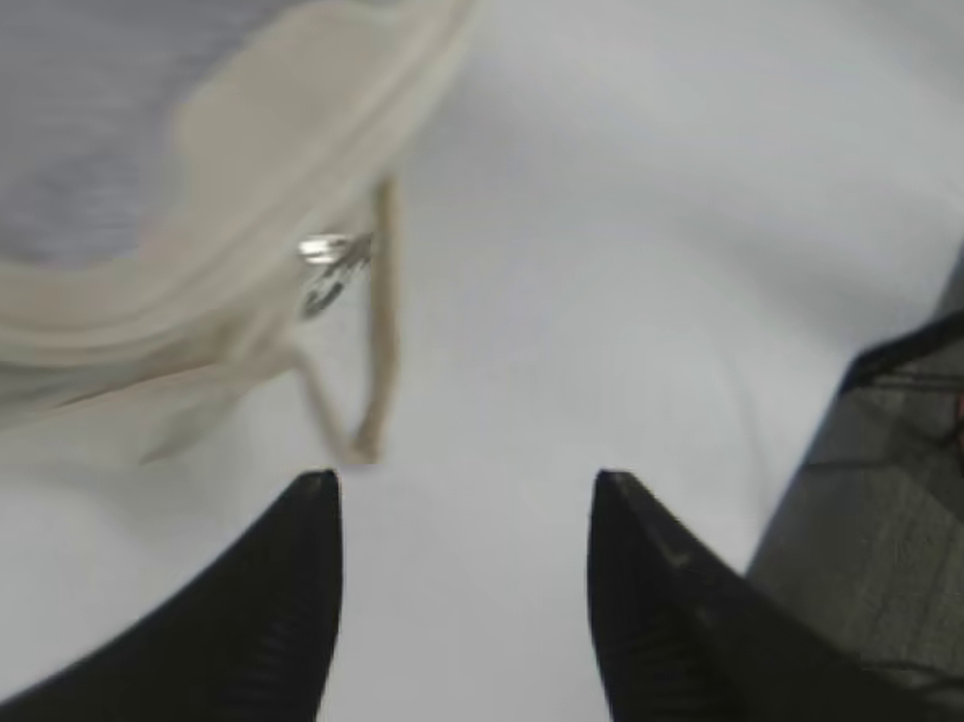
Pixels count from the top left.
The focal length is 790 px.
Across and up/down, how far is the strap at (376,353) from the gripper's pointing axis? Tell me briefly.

Shift 3.1 cm to the left and 4.7 cm down.

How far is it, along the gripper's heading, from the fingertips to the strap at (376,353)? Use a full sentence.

Along the tool axis, the strap at (376,353) sits beyond the tool tip by 17.4 cm.

